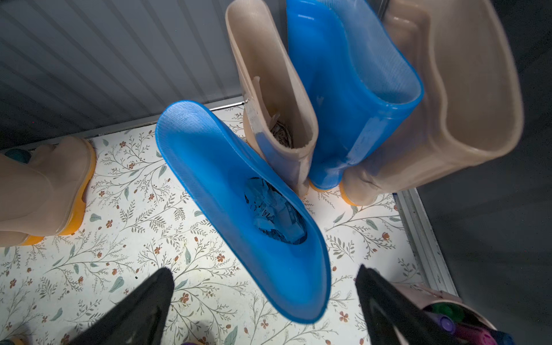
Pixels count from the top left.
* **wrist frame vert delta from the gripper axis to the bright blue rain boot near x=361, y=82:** Up 78 millimetres.
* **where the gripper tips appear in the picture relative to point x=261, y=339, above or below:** Above.
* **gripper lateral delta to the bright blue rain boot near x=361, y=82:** Right 66 millimetres.
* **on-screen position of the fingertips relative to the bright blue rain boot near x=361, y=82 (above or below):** Below.
